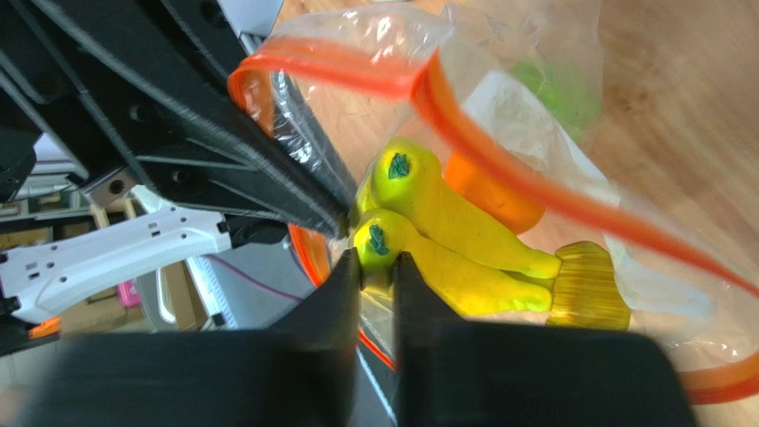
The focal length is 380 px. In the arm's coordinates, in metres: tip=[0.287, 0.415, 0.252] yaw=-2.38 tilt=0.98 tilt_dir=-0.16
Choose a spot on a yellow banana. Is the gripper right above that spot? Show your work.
Yellow banana: at (445, 222)
Spot straight below the gripper: (562, 198)
Error right in the image ≈ 0.020 m, ignoring height (the point only appears left of the landing spot because of the viewpoint)
Error up in the image ≈ 0.012 m, ignoring height (the point only appears below the landing spot because of the viewpoint)
Image right, in the arm's axes = (cos(yaw), sin(yaw)) = (cos(-2.38), sin(-2.38)) = (-0.724, -0.690)
Image up, in the arm's axes = (-sin(yaw), cos(yaw)) = (0.690, -0.724)
Move = error right × image right + error up × image up = 0.020 × (-0.724, -0.690) + 0.012 × (0.690, -0.724) = (-0.006, -0.022) m
Goal = tip + move = (0.287, 0.415) + (-0.006, -0.022) = (0.281, 0.393) m
Length of the move = √((-0.006)² + (-0.022)²) = 0.023 m
Lined up (within 0.02 m)? 0.023 ≥ 0.02, so no
